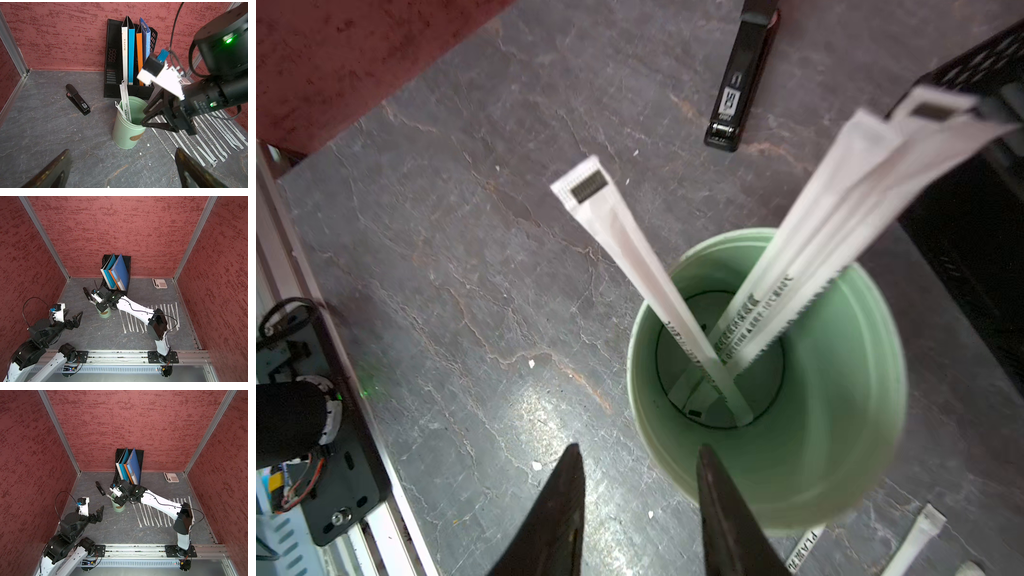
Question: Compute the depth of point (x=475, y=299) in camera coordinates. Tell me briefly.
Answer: Around 311 mm.

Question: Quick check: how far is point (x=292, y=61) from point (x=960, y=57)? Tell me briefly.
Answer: About 598 mm apart.

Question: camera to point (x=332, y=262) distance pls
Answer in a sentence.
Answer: The camera is 338 mm from point (x=332, y=262).

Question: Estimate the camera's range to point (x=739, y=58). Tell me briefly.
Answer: Approximately 269 mm.

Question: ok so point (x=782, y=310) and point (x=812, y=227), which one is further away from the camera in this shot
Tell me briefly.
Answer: Looks like point (x=782, y=310).

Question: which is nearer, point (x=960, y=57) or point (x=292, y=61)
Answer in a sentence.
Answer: Point (x=960, y=57) is closest.

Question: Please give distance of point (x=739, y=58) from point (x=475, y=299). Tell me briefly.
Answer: Roughly 309 mm.

